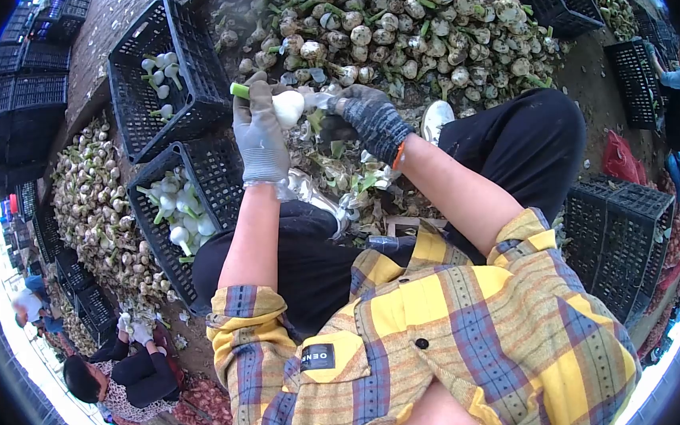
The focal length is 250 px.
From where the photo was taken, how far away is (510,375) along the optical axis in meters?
0.123

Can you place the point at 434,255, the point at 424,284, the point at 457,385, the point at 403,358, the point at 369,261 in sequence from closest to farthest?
the point at 457,385 < the point at 403,358 < the point at 424,284 < the point at 434,255 < the point at 369,261

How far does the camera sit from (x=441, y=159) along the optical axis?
0.857 ft

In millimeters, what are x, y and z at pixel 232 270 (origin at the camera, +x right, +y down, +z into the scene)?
(-125, 68, 261)

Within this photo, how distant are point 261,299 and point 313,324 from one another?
4.78 inches

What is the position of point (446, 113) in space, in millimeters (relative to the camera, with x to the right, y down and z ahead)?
(282, -258, 566)

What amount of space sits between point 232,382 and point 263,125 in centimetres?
29.0

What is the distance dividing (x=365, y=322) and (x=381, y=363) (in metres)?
0.051

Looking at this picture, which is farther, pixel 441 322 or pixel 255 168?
pixel 255 168

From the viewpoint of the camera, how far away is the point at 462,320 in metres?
0.186

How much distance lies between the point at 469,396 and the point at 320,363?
14.0 cm

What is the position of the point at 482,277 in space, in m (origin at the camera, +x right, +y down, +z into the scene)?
(0.142, 0.066, 0.209)

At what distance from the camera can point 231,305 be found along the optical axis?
0.246 m

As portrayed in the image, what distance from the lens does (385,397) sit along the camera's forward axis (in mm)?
169

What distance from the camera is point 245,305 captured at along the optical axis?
248mm

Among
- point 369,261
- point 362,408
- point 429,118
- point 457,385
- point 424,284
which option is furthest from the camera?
point 429,118

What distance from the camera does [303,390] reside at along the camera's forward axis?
181mm

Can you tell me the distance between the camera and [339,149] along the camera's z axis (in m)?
0.637

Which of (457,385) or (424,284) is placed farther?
(424,284)

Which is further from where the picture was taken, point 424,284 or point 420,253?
point 420,253

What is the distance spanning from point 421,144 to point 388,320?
197 mm

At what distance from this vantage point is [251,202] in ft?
0.870

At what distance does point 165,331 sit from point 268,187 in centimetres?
135.6
